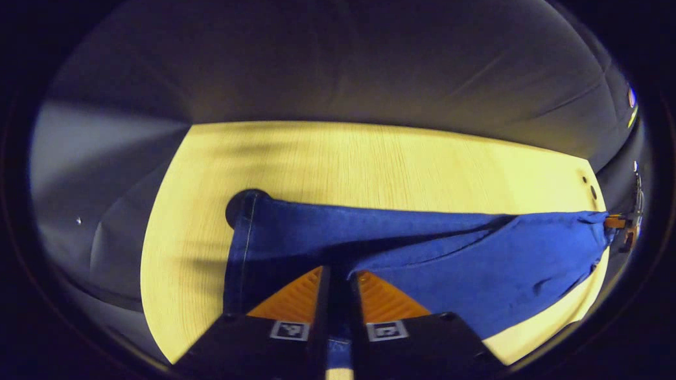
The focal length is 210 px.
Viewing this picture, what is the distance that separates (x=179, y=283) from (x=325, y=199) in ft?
0.60

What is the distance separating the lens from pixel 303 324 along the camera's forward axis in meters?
0.07

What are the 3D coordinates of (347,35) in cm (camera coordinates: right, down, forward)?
(0.7, -11.5, 10.1)

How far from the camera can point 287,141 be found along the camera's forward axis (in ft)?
0.71

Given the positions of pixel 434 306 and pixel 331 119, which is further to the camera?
pixel 331 119

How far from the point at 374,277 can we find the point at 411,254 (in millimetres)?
50

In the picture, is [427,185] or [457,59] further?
[427,185]

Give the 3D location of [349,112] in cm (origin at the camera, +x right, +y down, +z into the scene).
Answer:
(1.2, -9.4, 20.7)

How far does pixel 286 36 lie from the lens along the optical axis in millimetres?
100

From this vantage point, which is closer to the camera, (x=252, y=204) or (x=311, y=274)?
(x=311, y=274)

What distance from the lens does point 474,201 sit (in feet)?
0.67

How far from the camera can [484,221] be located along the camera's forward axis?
0.598ft

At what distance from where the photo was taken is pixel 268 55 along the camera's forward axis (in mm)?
119

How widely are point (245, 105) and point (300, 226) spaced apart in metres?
0.15

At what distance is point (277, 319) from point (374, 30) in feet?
0.63

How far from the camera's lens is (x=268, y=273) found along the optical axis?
146mm

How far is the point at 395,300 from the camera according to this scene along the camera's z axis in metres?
0.10

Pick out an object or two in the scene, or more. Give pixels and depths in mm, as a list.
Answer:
- jeans (442, 257): 158 mm
- table (377, 160): 214 mm
